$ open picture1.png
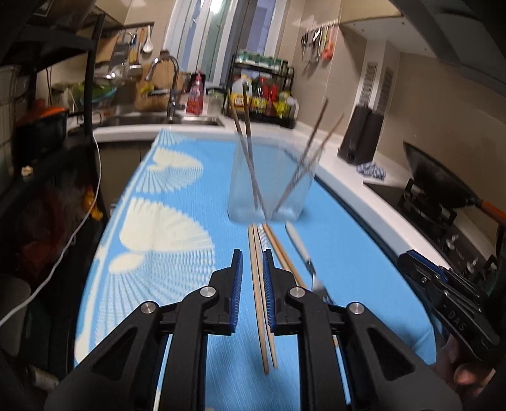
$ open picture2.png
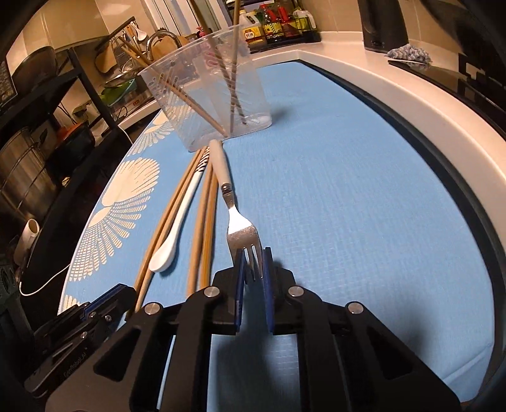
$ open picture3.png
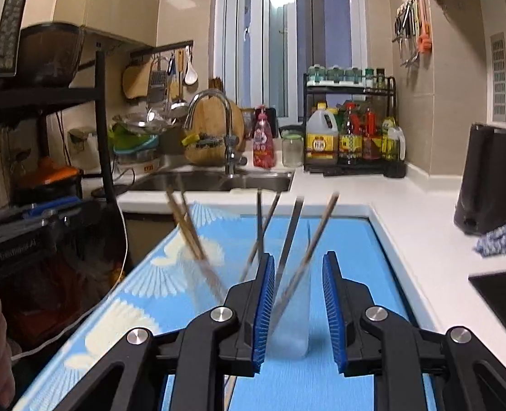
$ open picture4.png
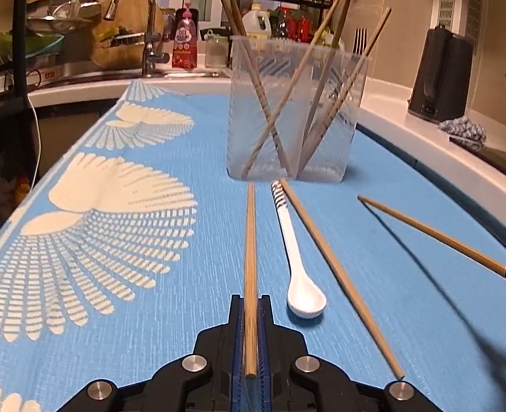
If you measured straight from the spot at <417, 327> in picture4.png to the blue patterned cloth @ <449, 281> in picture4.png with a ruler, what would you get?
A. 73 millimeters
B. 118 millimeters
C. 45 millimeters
A
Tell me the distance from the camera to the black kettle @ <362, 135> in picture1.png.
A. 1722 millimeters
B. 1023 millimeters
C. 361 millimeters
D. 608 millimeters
D
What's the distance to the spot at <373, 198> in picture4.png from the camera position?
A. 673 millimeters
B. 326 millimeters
B
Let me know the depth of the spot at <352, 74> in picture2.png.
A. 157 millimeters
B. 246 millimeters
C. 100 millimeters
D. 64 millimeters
B
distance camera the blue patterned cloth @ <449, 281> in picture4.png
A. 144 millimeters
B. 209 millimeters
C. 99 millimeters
B
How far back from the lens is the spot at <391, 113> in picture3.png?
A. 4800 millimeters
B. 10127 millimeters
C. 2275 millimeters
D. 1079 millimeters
D
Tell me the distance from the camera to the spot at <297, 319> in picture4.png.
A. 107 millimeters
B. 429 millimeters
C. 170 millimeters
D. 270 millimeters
C
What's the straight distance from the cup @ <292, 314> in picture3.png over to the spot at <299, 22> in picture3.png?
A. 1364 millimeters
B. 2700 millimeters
A
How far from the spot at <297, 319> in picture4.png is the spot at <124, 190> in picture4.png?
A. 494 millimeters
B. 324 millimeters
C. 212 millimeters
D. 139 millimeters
C
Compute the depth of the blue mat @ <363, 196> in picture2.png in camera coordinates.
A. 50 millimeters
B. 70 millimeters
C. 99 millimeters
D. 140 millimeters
D
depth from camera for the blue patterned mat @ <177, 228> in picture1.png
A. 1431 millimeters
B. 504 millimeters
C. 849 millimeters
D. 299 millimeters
D
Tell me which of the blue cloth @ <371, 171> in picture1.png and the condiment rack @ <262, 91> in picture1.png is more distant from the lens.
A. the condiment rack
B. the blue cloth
A
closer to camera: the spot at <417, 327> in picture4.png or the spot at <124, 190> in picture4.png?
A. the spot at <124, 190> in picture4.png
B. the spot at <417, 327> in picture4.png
B
